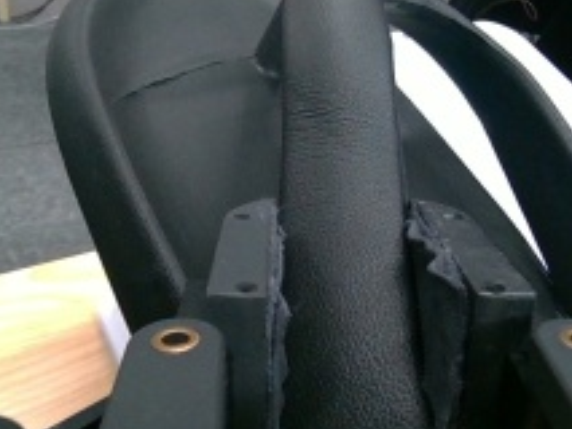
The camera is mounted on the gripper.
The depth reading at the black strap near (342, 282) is ten centimetres.
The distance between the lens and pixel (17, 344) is thirty-two centimetres.
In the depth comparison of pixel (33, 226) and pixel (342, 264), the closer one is pixel (342, 264).
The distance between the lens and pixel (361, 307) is nine centimetres.
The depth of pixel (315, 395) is nine centimetres.
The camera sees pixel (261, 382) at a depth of seven centimetres.
